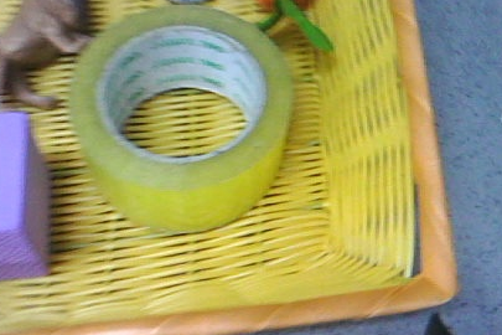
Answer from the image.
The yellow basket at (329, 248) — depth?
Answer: about 31.8 cm
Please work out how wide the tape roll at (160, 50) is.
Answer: about 10.5 cm
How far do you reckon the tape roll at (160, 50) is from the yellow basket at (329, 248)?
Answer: about 13.9 cm
